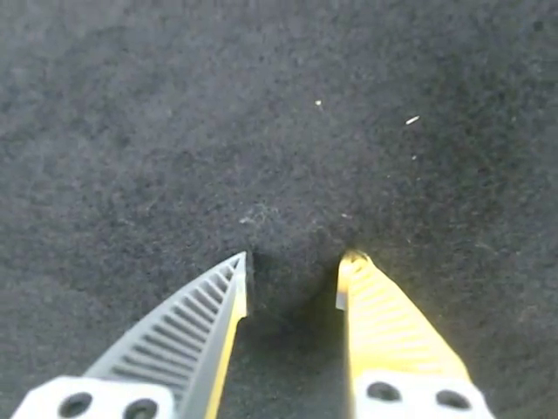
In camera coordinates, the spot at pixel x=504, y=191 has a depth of 10.7 centimeters.
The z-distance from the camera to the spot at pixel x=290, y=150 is 10.2 centimeters.
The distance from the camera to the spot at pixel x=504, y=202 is 10.8 centimeters.
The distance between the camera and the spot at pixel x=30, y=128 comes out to 10.0 centimeters.
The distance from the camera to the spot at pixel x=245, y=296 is 11.1 centimeters.
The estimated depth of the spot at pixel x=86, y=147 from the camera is 10.2 centimeters.
